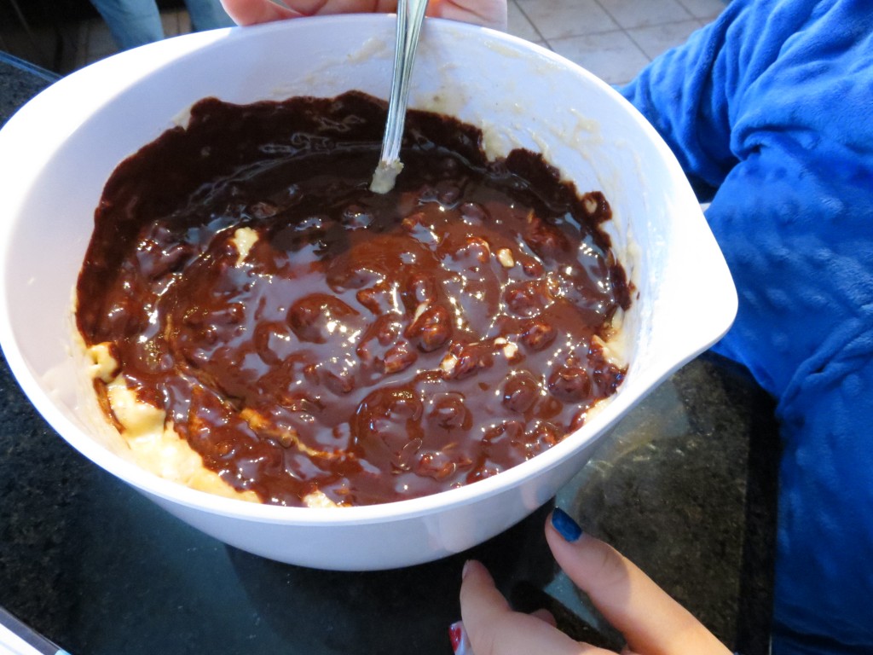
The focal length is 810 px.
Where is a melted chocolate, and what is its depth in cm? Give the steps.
Pixel: (352, 298)
Opposite edges: (85, 258), (605, 333)
Size in pixels = sqrt((605 - 85)^2 + (333 - 258)^2) = 525 px
Actual size: about 19.5 cm
Depth = focal length * actual size / size in pixels = 810 * 19.5 / 525 = 30.1 cm
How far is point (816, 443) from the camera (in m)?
0.292
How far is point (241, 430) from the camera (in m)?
0.272
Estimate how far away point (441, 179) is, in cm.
34.5
